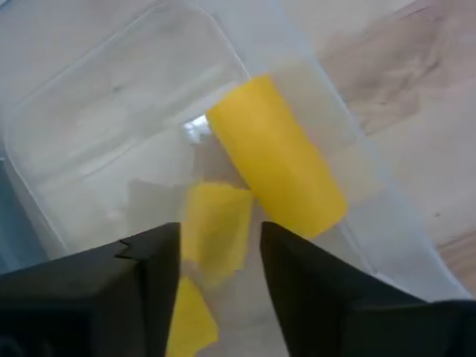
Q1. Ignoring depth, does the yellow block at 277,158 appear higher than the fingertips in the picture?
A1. Yes.

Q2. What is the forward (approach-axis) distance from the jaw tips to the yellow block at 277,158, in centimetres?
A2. About 1.7 centimetres, forward only.

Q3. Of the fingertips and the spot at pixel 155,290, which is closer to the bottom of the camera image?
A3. The spot at pixel 155,290 is closer to the bottom edge than the fingertips.

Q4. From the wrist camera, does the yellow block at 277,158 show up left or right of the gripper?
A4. Right.

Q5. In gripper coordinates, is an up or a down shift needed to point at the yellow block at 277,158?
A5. Move the gripper up.

